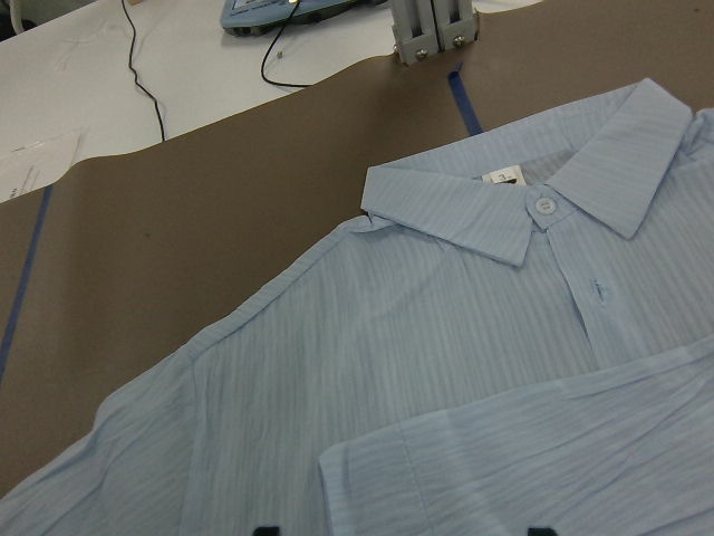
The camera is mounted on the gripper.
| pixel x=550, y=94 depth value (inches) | 15.2 |
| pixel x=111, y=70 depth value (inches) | 33.0 |
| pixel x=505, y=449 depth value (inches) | 10.2 |
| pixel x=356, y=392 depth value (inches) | 11.8 |
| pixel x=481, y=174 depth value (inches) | 14.2 |
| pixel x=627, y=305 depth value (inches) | 11.1 |
